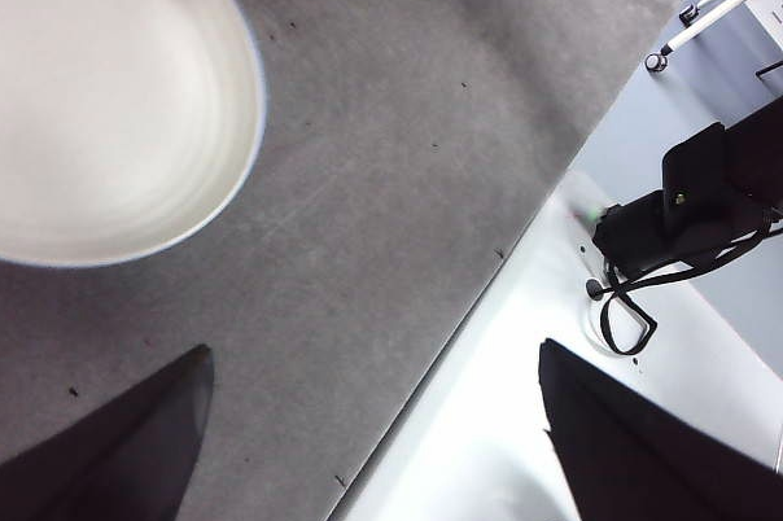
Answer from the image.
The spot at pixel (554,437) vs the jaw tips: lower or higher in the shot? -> lower
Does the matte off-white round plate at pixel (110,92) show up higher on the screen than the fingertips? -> yes
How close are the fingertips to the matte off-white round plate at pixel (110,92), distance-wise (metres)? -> approx. 0.255 metres
